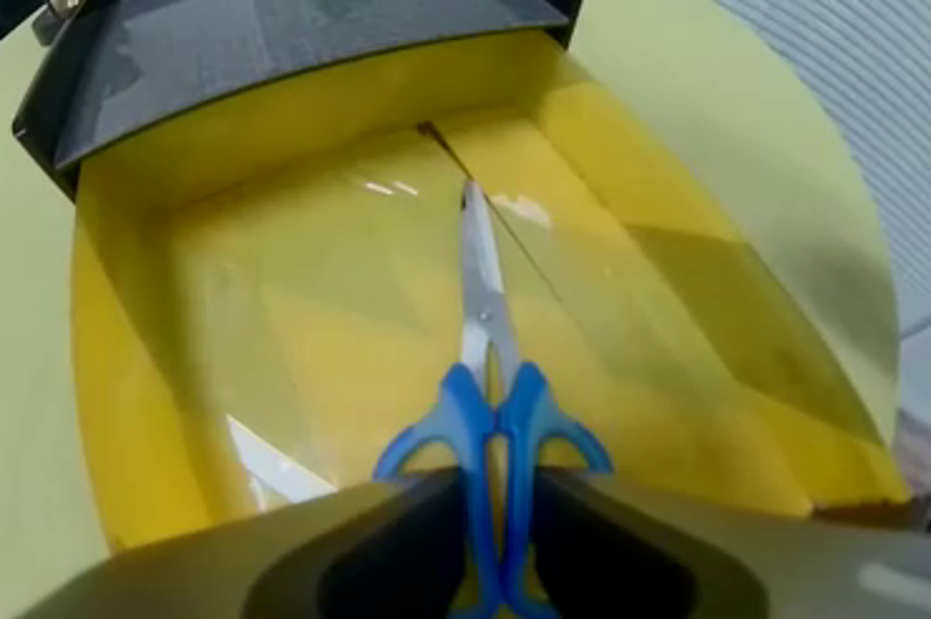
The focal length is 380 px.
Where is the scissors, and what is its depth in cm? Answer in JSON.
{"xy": [464, 423], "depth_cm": 9.9}
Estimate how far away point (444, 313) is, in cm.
13.2
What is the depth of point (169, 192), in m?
0.118
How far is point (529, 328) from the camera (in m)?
0.133
